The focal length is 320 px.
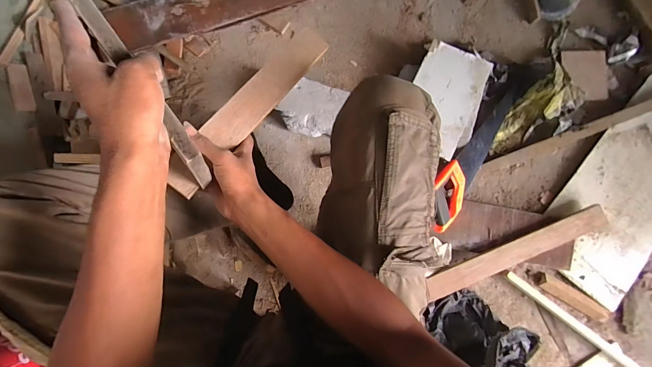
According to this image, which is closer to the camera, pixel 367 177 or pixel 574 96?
pixel 367 177

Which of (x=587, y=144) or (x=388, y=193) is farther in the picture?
(x=587, y=144)

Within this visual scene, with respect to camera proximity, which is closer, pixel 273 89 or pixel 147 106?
pixel 147 106

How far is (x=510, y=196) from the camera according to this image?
31.14 inches

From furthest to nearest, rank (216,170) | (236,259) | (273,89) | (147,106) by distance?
(236,259) → (273,89) → (216,170) → (147,106)

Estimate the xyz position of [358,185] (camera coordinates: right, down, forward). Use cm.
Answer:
(4.3, 0.2, 42.5)

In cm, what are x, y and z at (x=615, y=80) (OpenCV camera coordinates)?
(73.7, -26.2, 80.7)

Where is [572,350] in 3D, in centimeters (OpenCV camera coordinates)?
(59.4, 40.2, 76.2)

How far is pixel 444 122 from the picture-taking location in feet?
2.342

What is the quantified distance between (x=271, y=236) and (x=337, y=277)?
0.095 metres

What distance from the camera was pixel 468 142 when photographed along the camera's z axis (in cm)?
73.1

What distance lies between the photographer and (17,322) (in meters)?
0.323

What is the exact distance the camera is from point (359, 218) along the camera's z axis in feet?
1.397

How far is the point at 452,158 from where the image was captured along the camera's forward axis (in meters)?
0.710

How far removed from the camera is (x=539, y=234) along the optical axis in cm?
75.4

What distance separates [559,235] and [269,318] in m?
0.701

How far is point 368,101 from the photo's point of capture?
0.433m

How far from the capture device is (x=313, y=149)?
777 mm

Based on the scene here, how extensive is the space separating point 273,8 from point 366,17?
236 millimetres

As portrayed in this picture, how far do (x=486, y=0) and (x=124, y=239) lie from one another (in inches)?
37.71

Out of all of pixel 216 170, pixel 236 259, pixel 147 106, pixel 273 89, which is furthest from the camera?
pixel 236 259

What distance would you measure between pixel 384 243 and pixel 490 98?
552 millimetres

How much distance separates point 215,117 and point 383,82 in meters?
0.243
